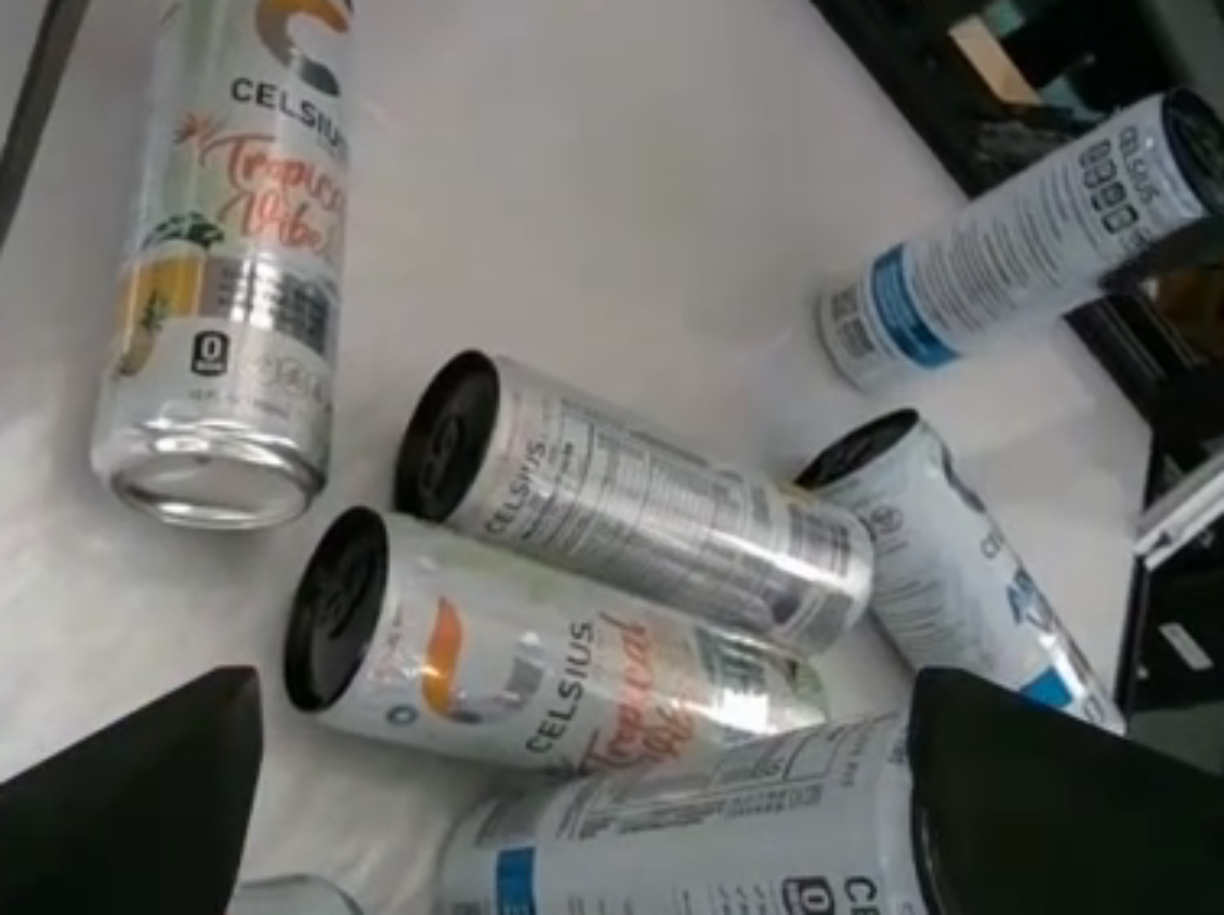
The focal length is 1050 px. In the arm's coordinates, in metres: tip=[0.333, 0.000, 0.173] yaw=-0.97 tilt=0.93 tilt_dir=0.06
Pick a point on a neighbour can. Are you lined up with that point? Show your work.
Neighbour can: pixel (469, 657)
Where the gripper would land if lowered vertically: (92, 858)
Offset right in the image ≈ 0.070 m
Offset up in the image ≈ 0.048 m
Image right, in the arm's axes = (cos(yaw), sin(yaw)) = (cos(-0.97), sin(-0.97)) = (0.565, -0.825)
Image up, in the arm's axes = (-sin(yaw), cos(yaw)) = (0.825, 0.565)
Move = offset right * image right + offset up * image up = 0.070 * (0.565, -0.825) + 0.048 * (0.825, 0.565) = (0.079, -0.031) m
Target = tip + move = (0.333, 0.000) + (0.079, -0.031) = (0.412, -0.031) m
Length of the move = sqrt(0.079^2 + (-0.031)^2) = 0.085 m
Lined up (within 0.02 m)? 0.085 >= 0.02, so no
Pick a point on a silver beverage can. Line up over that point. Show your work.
Silver beverage can: pixel (1004, 270)
Where the gripper would land if lowered vertically: (92, 858)
Offset right in the image ≈ 0.286 m
Offset up in the image ≈ 0.225 m
Image right, in the arm's axes = (cos(yaw), sin(yaw)) = (cos(-0.97), sin(-0.97)) = (0.565, -0.825)
Image up, in the arm's axes = (-sin(yaw), cos(yaw)) = (0.825, 0.565)
Move = offset right * image right + offset up * image up = 0.286 * (0.565, -0.825) + 0.225 * (0.825, 0.565) = (0.347, -0.109) m
Target = tip + move = (0.333, 0.000) + (0.347, -0.109) = (0.680, -0.109) m
Length of the move = sqrt(0.347^2 + (-0.109)^2) = 0.364 m
Lined up to begin with (within 0.02 m)? 0.364 >= 0.02, so no
